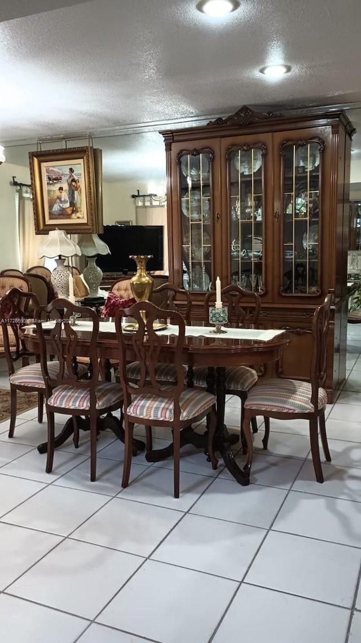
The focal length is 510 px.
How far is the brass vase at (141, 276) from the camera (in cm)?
311.5
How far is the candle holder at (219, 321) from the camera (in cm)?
292.2
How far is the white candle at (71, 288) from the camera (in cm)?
332.6
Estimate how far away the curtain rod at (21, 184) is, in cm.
762.9
